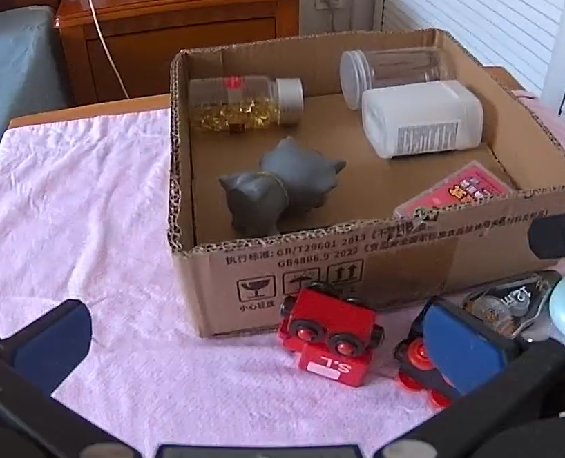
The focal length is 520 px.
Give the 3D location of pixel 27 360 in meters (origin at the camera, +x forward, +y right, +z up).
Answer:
(0.100, -0.055, -0.030)

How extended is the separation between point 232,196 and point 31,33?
2.484 ft

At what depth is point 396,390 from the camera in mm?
277

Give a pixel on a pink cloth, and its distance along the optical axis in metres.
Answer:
(70, 217), 0.375 metres

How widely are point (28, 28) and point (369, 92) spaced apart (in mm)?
764

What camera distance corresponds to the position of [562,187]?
0.895 feet

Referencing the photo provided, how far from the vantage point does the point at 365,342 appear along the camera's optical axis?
0.250 metres

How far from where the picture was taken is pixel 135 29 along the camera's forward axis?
893mm

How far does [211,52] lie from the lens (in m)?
0.427

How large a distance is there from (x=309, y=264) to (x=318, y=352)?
0.154 ft

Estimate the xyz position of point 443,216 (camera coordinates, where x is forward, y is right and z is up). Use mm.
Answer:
(265, 86, 5)

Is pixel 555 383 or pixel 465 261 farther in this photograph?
pixel 465 261

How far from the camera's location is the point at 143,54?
3.072ft

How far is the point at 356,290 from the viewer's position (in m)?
0.293

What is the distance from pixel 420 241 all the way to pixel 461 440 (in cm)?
21.5

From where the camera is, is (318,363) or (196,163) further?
(196,163)

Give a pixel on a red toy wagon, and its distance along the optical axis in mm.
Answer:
[333,338], 251 mm

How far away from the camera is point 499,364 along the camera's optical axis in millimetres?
99

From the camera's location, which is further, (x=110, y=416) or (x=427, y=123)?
(x=427, y=123)
